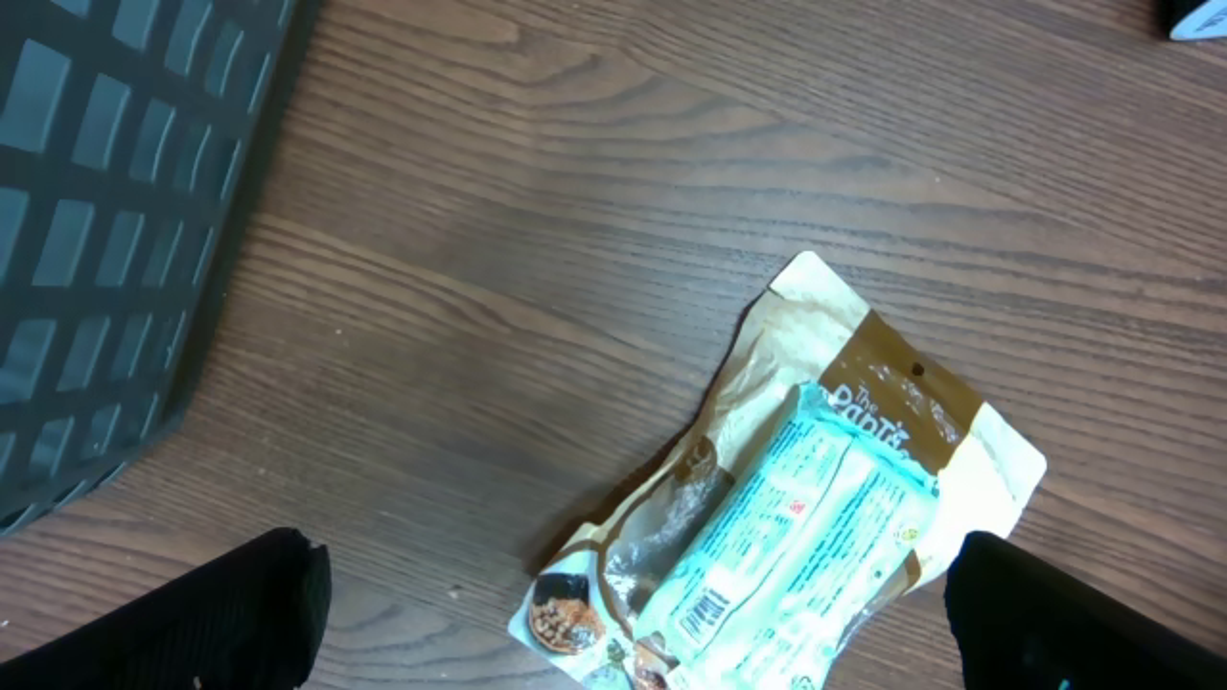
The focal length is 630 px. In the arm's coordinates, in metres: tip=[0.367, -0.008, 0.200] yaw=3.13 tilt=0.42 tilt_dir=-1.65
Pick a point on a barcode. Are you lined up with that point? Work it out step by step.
Barcode: at (704, 614)
Going straight down, the gripper lands at: (601, 400)
Gap right in the picture ≈ 0.043 m
Gap up in the picture ≈ -0.082 m
Picture right, in the arm's axes = (cos(yaw), sin(yaw)) = (cos(3.13), sin(3.13)) = (-1.000, 0.012)
Picture up, in the arm's axes = (-sin(yaw), cos(yaw)) = (-0.012, -1.000)
Move = gap right × picture right + gap up × picture up = 0.043 × (-1.000, 0.012) + (-0.082) × (-0.012, -1.000) = (-0.042, 0.083) m
New position = tip + move = (0.367, -0.008) + (-0.042, 0.083) = (0.325, 0.075) m
Distance to move = √((-0.042)² + 0.083²) = 0.093 m
Lined up (within 0.02 m)? 0.093 ≥ 0.02, so no
